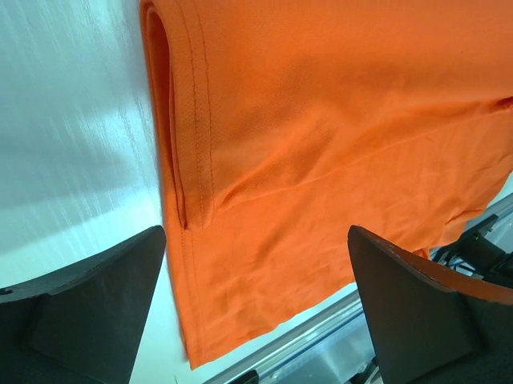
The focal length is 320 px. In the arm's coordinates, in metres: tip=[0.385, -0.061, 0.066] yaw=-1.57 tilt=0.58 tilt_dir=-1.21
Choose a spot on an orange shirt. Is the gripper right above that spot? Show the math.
Orange shirt: pixel (321, 120)
Where the gripper would land: (217, 187)
Error right in the image ~ 0.072 m
Error up in the image ~ 0.022 m
Image right, in the arm's axes = (cos(yaw), sin(yaw)) = (cos(-1.57), sin(-1.57)) = (0.001, -1.000)
Image up, in the arm's axes = (-sin(yaw), cos(yaw)) = (1.000, 0.001)
Move = error right * image right + error up * image up = 0.072 * (0.001, -1.000) + 0.022 * (1.000, 0.001) = (0.022, -0.072) m
New position = tip + move = (0.385, -0.061) + (0.022, -0.072) = (0.407, -0.133) m
Distance to move = sqrt(0.022**2 + (-0.072)**2) = 0.075 m
Lined up (within 0.02 m)? 0.075 >= 0.02, so no
